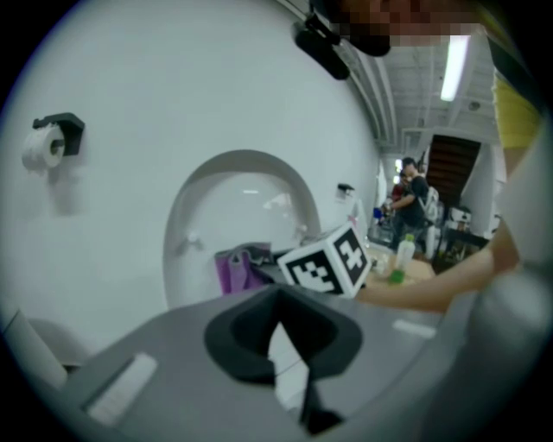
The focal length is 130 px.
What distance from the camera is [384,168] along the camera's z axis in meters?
3.38

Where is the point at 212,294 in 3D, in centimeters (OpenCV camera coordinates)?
(-12.4, 13.8, 21.3)

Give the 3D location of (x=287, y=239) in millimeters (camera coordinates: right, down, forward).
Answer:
(24, 44, 321)

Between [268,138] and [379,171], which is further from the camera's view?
[379,171]

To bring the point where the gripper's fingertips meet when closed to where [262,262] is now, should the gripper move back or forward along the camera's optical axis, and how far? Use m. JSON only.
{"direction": "forward", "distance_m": 0.129}

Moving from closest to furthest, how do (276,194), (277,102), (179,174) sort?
(276,194)
(179,174)
(277,102)

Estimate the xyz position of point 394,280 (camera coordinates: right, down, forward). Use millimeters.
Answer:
(451, 225, 378)

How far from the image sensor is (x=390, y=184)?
374.4cm

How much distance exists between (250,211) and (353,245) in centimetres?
19.5

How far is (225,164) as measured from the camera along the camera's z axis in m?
0.21

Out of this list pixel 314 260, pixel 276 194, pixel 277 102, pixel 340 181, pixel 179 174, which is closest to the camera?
pixel 314 260

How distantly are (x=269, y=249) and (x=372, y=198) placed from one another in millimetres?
3406

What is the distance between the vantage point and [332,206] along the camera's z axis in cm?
111.2

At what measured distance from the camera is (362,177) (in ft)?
5.63

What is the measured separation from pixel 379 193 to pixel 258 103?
401.1 centimetres

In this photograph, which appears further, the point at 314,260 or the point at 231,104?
the point at 231,104

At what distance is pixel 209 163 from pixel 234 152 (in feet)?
0.15

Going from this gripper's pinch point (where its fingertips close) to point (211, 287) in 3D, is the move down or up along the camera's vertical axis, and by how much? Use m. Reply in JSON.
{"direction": "down", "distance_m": 0.068}

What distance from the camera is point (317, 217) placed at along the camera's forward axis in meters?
0.33

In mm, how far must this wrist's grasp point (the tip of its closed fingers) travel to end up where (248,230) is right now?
167

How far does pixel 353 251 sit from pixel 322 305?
8.4cm

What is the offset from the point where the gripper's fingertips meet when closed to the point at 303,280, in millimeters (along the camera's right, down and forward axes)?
(20, 9, 20)

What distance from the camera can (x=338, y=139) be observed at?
3.273 ft

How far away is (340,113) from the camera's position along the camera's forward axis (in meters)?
0.97

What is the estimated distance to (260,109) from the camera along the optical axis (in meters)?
0.47

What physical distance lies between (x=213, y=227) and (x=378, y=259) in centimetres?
63.3

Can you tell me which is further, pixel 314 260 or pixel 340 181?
pixel 340 181
